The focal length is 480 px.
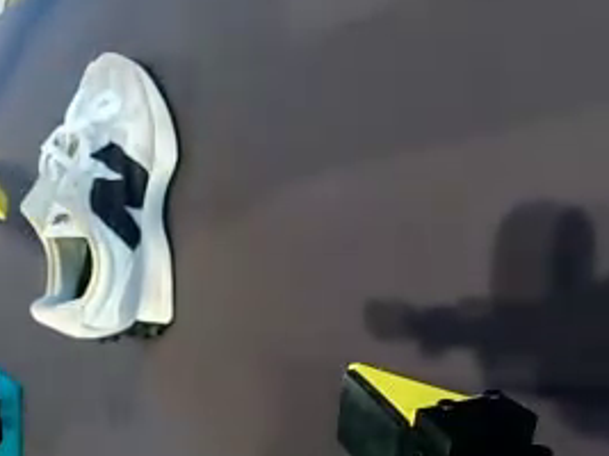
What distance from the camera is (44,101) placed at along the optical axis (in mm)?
593

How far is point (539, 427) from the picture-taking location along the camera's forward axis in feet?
0.905

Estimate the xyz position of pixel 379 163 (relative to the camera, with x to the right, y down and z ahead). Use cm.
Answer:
(5.6, -4.6, 34.8)

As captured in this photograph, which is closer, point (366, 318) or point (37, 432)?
point (366, 318)

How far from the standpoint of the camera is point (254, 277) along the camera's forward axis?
39.7cm

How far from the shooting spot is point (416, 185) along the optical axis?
1.095 ft

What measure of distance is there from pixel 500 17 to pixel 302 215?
0.703 feet

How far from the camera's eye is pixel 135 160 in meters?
0.422

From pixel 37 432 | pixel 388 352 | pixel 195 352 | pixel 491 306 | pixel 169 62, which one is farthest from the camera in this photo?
pixel 37 432

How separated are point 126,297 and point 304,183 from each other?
18.6 centimetres

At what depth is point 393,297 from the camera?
33.7cm

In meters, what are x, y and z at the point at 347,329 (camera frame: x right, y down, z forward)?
(0.034, 0.074, 0.352)

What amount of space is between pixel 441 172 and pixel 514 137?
57mm

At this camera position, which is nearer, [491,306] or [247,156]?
[491,306]

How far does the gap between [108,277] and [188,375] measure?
11.9 centimetres

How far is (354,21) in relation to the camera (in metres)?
0.361

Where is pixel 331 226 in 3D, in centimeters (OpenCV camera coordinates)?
(2.1, -0.1, 36.5)

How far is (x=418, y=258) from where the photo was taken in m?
0.330

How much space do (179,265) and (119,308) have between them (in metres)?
0.070

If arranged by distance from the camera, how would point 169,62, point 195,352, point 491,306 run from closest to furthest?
point 491,306 → point 195,352 → point 169,62

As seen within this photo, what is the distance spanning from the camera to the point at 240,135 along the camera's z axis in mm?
413

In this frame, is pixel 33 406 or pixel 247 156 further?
pixel 33 406

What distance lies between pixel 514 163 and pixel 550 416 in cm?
16.6
